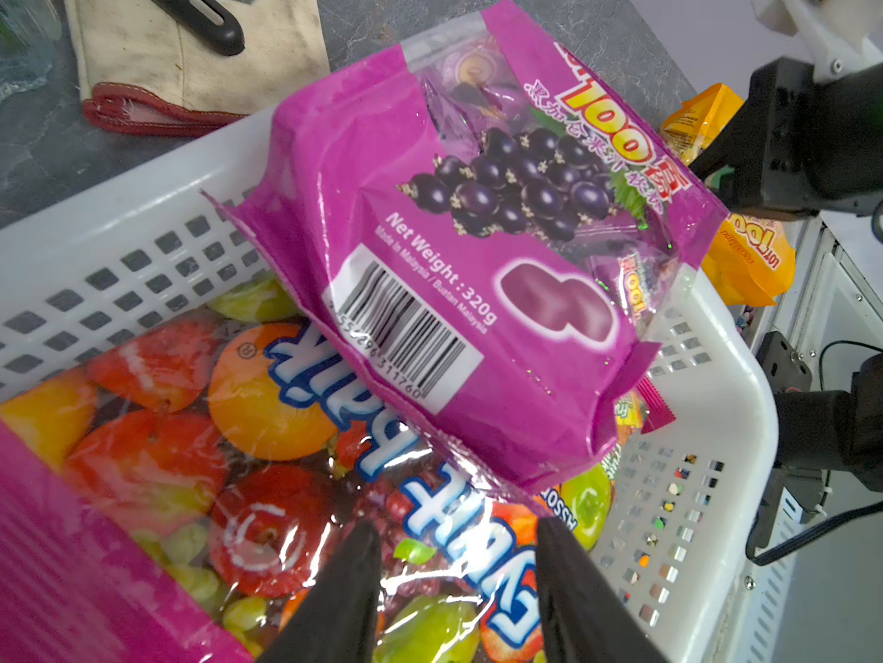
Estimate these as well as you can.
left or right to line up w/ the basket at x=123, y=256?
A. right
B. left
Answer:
B. left
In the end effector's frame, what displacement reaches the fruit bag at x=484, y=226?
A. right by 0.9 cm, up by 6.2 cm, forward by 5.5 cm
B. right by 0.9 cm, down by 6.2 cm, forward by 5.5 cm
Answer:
A. right by 0.9 cm, up by 6.2 cm, forward by 5.5 cm
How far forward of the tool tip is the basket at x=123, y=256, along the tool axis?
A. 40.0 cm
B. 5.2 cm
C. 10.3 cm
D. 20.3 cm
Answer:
B. 5.2 cm
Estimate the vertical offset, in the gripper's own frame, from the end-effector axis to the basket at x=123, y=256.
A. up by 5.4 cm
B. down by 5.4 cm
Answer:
A. up by 5.4 cm
